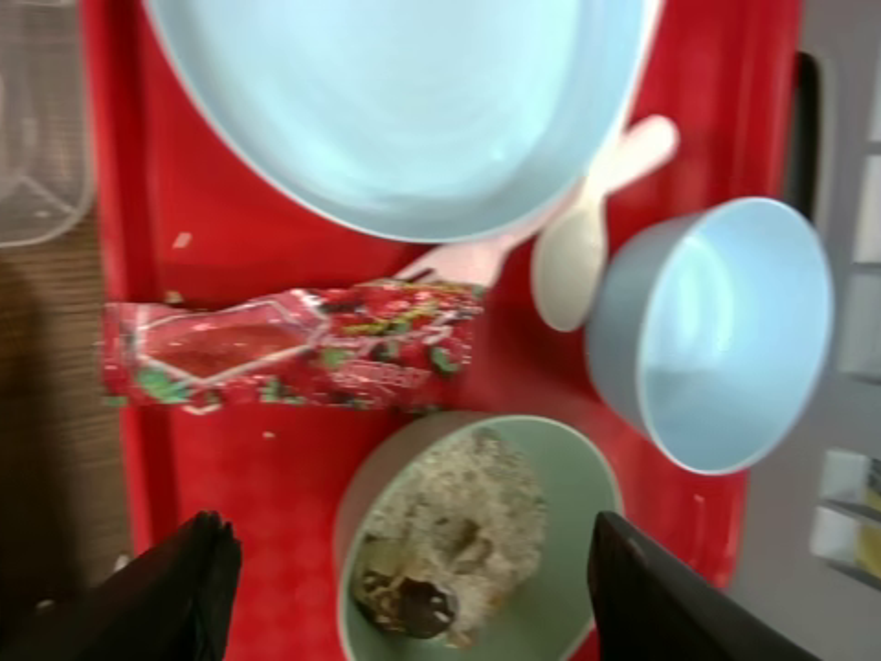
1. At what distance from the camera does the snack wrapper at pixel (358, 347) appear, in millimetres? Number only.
221
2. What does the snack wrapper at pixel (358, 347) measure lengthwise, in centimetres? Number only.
13.3
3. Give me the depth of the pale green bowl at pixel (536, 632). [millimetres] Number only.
249
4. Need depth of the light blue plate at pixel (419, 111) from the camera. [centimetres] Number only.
22.2
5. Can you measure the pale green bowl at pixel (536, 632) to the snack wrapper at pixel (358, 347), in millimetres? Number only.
143
